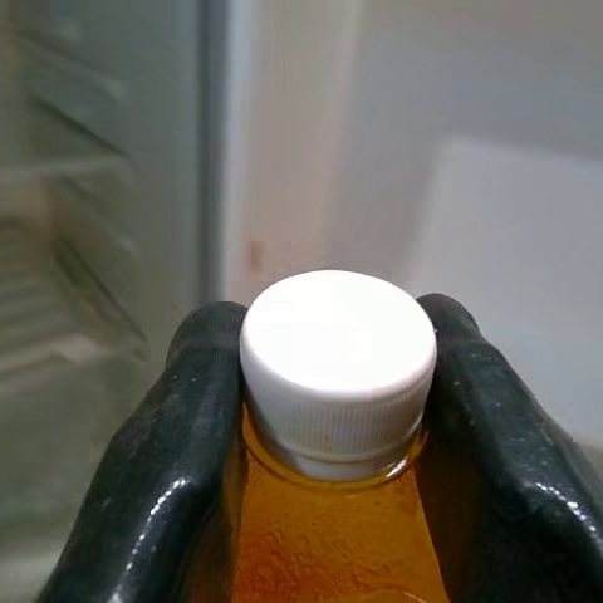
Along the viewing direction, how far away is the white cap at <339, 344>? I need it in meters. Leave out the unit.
0.070
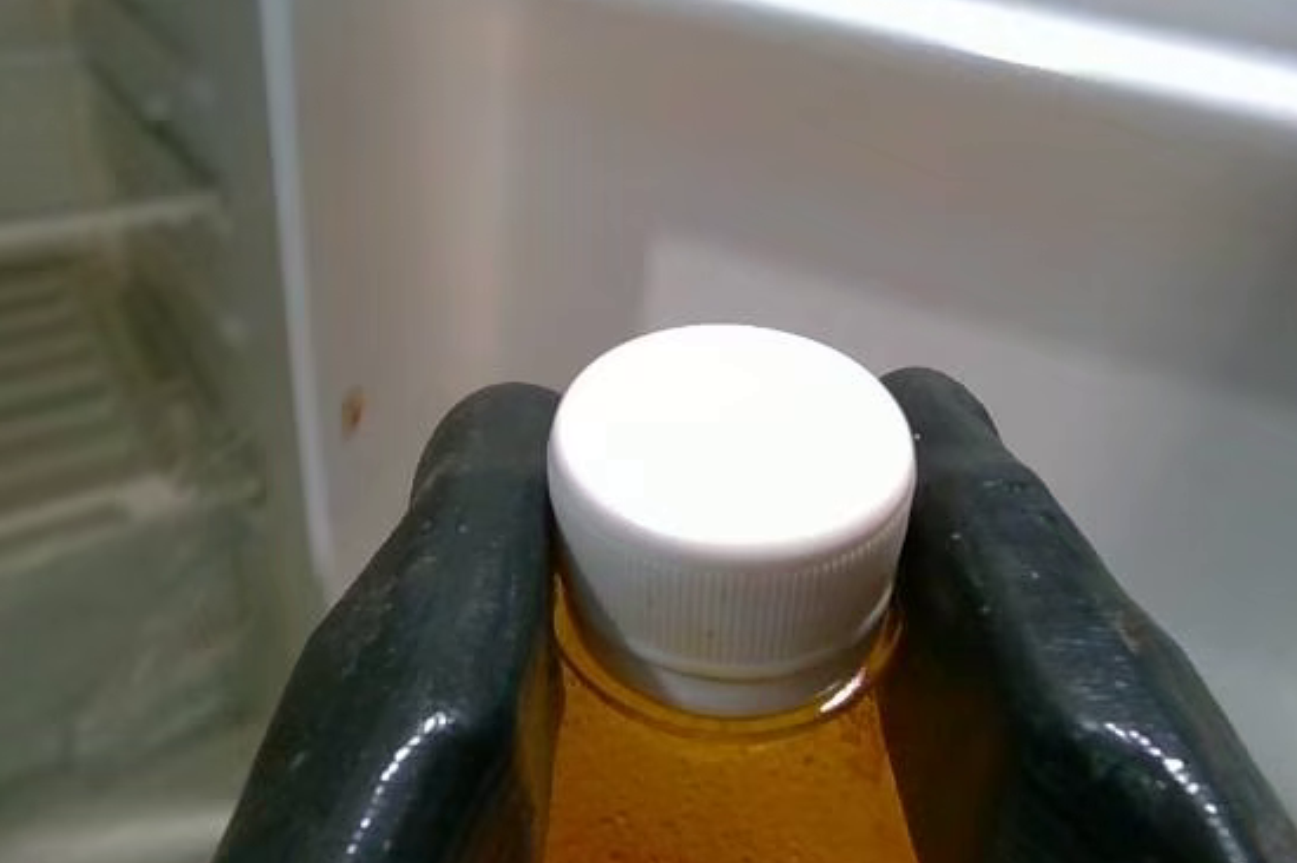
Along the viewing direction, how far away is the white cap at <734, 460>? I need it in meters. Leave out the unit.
0.070
